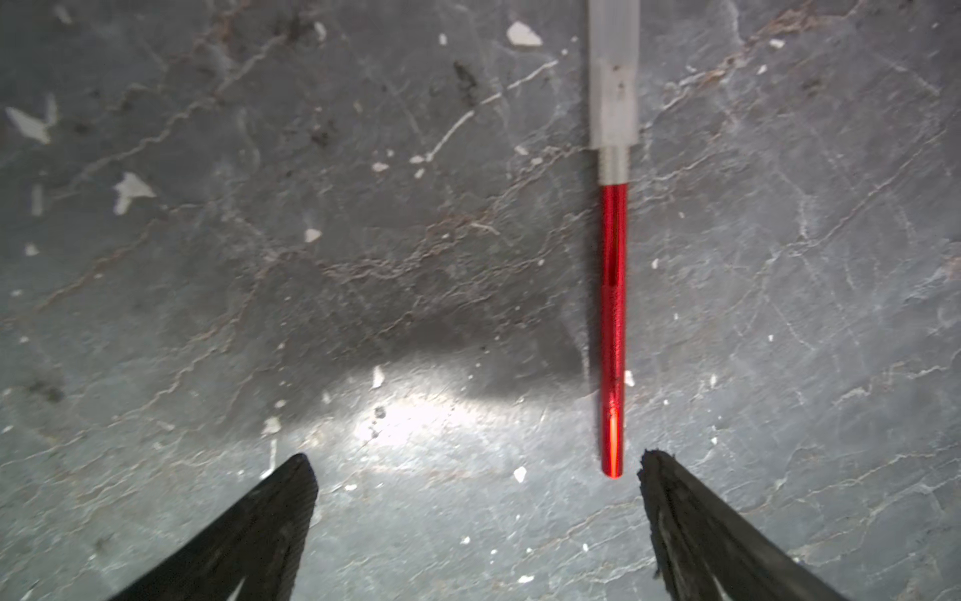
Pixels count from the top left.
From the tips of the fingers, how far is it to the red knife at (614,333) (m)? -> It's 0.057 m.
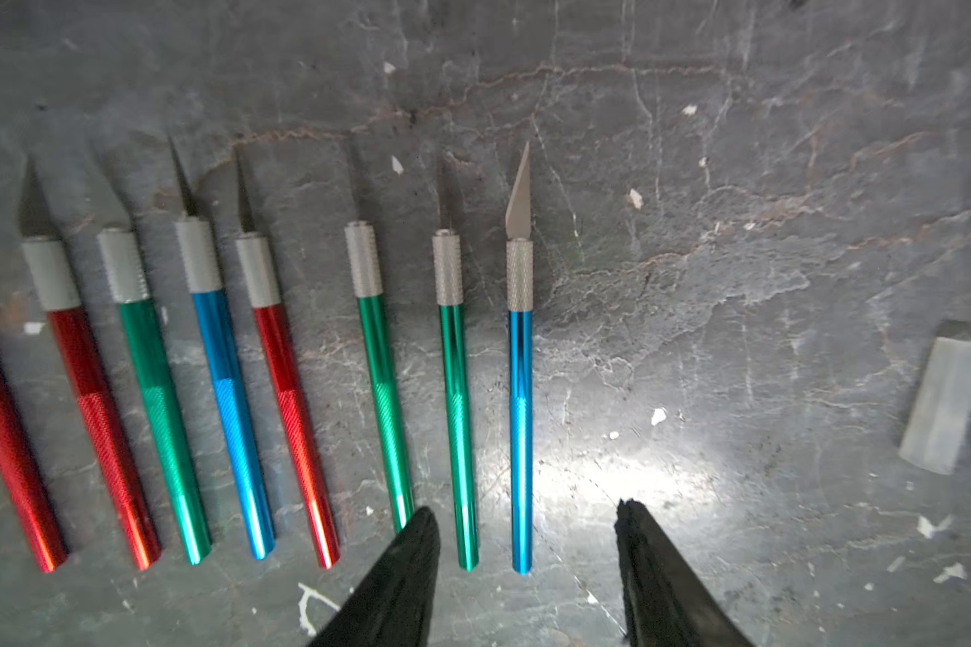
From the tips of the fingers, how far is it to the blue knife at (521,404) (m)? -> It's 0.037 m.
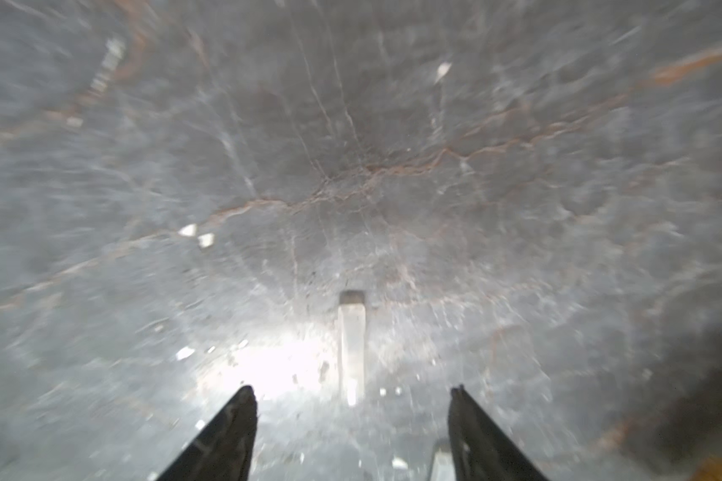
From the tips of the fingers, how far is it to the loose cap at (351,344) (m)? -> It's 0.034 m.
